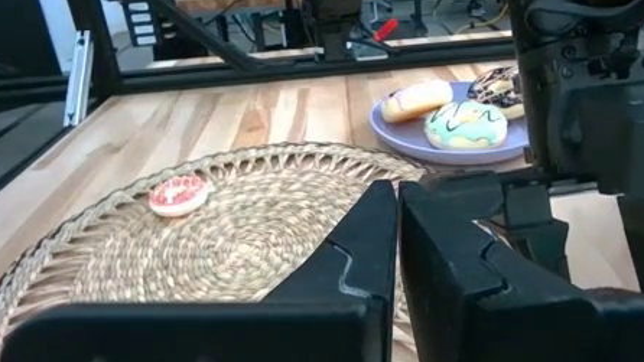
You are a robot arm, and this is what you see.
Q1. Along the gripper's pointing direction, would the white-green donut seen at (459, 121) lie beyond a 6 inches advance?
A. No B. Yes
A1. B.

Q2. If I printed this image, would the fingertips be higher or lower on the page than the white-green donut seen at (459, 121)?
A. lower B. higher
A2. A.

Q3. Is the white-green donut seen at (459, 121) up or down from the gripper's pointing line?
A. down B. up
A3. A.

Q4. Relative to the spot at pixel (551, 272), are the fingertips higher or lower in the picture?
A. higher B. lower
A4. A.

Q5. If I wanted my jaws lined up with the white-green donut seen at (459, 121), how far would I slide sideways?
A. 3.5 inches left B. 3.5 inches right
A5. B.

